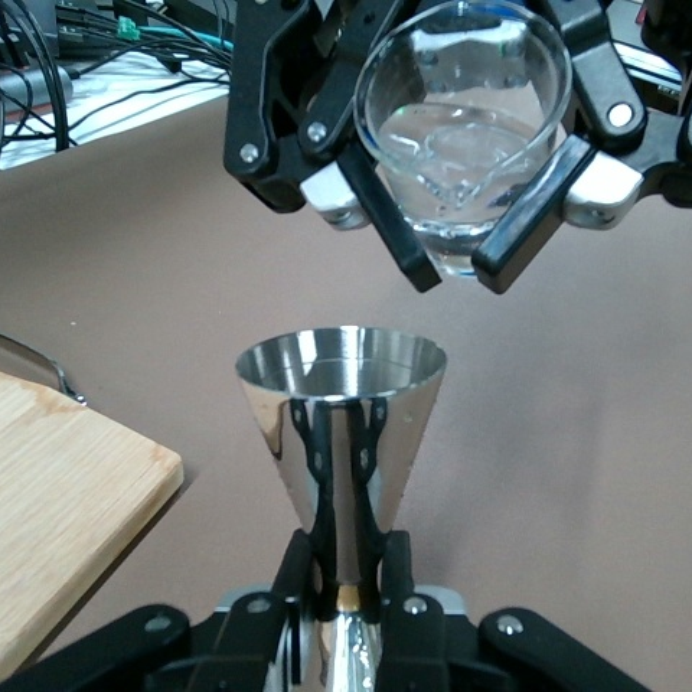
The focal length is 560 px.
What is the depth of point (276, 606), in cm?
11.7
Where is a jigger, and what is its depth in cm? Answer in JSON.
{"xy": [369, 421], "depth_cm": 10.9}
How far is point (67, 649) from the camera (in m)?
0.102
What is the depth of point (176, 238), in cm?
40.7
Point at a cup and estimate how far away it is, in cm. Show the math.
Pixel: (462, 94)
Endpoints: (366, 62), (535, 172)
Apparent span = sqrt((535 - 366)^2 + (172 - 62)^2) = 202 px
Physical span: about 5.3 cm
Depth = focal length * physical span / apparent span = 560 * 5.3 / 202 = 14.7 cm
